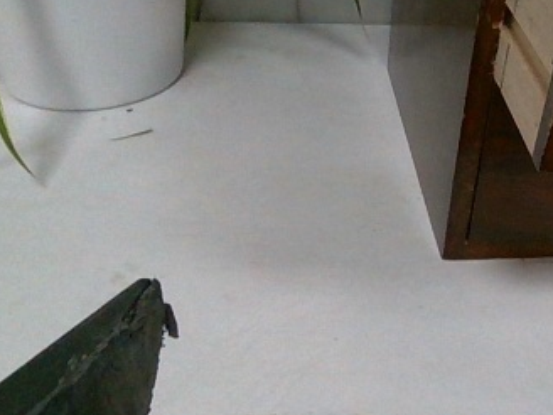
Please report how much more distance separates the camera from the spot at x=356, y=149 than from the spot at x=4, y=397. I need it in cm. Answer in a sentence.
Measured from the camera, the spot at x=356, y=149 sits behind the spot at x=4, y=397 by 39.8 cm.
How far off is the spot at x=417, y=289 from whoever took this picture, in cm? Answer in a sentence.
In this image, the depth of the spot at x=417, y=289 is roughly 35.7 cm.
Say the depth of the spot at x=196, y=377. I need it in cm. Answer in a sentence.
The camera sees the spot at x=196, y=377 at a depth of 31.7 cm.
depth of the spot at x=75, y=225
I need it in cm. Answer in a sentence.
As far as I can tell, the spot at x=75, y=225 is 41.4 cm from the camera.
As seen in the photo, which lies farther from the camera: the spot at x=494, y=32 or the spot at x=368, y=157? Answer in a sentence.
Looking at the spot at x=494, y=32 and the spot at x=368, y=157, the one further back is the spot at x=368, y=157.
